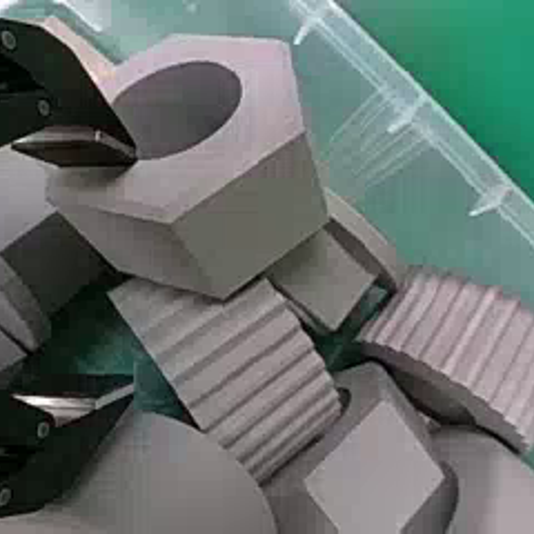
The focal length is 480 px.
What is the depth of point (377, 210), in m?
0.239
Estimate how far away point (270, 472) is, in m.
0.190
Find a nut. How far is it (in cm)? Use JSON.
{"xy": [250, 212], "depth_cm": 15.7}
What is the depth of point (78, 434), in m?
0.124
